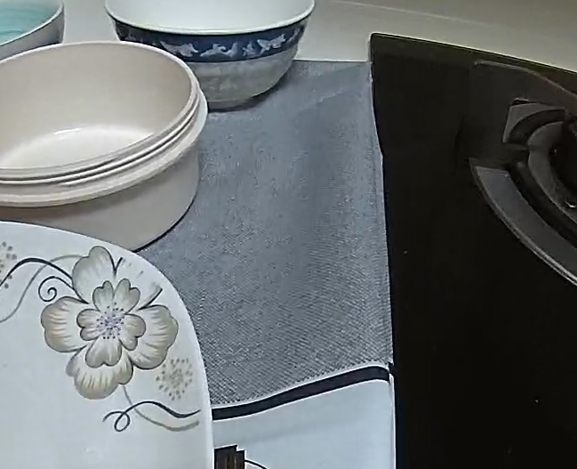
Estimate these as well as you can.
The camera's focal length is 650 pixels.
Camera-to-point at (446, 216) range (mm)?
~308 millimeters
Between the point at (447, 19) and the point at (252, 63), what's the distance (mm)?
~254 millimeters
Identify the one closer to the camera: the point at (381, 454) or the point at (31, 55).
the point at (381, 454)
